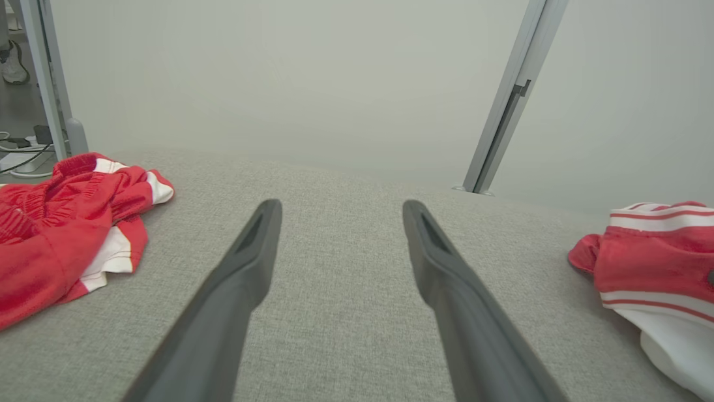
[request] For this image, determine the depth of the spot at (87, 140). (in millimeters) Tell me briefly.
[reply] The spot at (87, 140) appears at a camera distance of 803 mm.
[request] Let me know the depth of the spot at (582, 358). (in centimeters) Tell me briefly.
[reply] The spot at (582, 358) is at a depth of 23.2 cm.
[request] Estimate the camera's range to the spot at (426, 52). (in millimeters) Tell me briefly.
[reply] Seen from the camera, the spot at (426, 52) lies at a depth of 638 mm.
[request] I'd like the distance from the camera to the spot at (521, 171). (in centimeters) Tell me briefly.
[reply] The spot at (521, 171) appears at a camera distance of 74.9 cm.
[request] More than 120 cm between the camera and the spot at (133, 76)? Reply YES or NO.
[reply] NO
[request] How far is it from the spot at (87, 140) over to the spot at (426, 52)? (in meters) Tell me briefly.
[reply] Between the spot at (87, 140) and the spot at (426, 52), the distance is 0.873 m.
